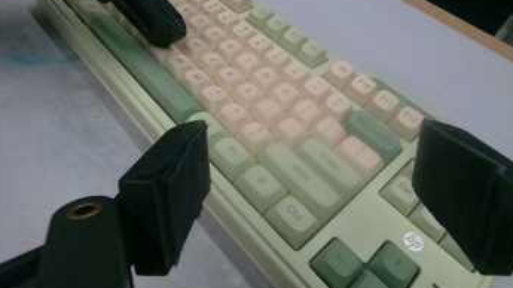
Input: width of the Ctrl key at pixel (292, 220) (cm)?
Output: 2.1 cm
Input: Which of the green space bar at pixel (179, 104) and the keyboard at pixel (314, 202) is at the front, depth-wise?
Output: The keyboard
